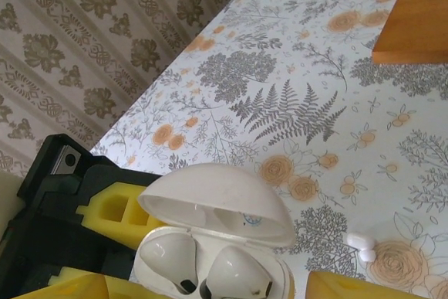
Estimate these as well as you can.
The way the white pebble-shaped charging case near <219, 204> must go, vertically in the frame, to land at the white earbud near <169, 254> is down.
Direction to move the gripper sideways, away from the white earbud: right.
